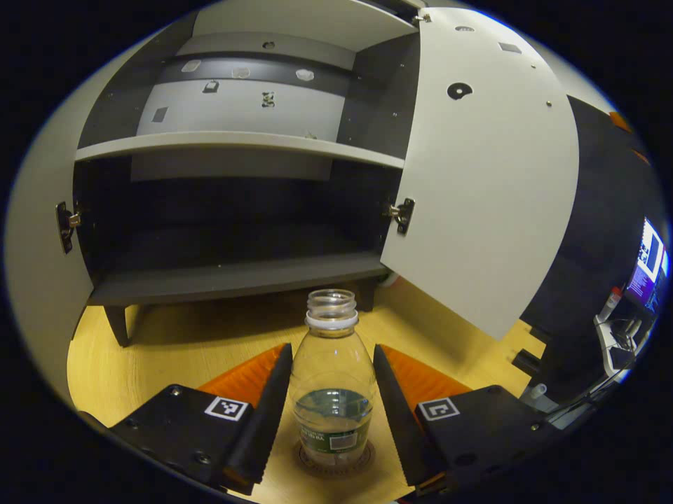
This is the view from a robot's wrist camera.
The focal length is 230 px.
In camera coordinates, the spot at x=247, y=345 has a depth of 27.7 centimetres.
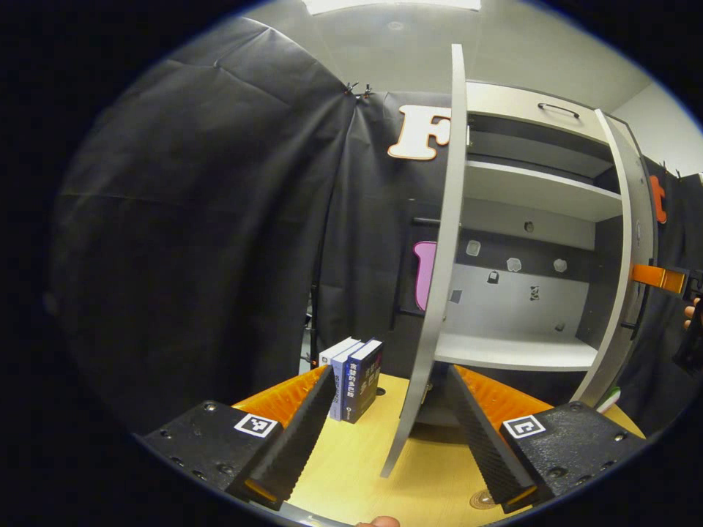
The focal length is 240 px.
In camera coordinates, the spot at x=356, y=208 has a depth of 74.9 centimetres.
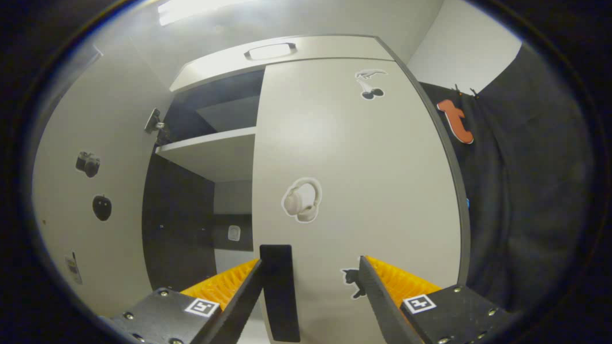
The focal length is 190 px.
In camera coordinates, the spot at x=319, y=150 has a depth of 21.6 centimetres.
